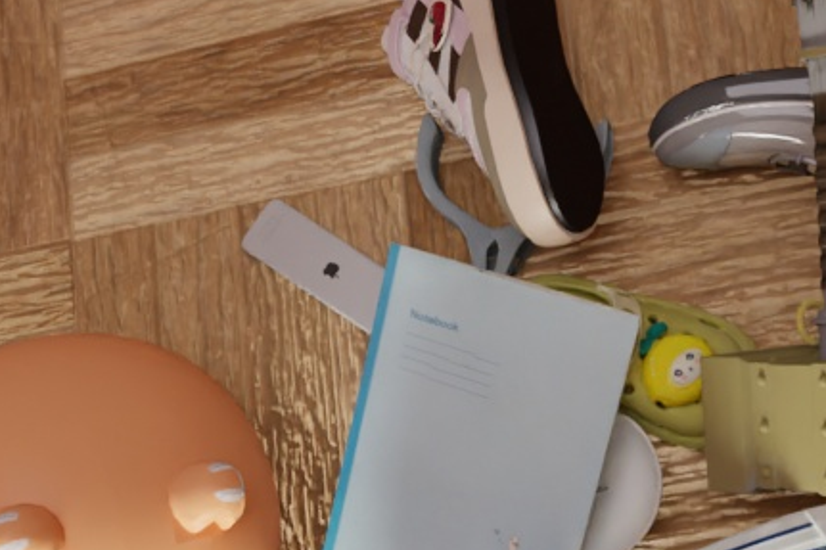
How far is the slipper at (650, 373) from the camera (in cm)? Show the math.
Opposite edges: (535, 276), (701, 447)
Physical size across the view ≈ 15.8 cm
Apparent size = √((701 - 535)² + (447 - 276)²) = 238 px
Focal length ≈ 1760 px
Depth = focal length × physical size / apparent size = 1760 × 15.8 / 238 = 116.8 cm
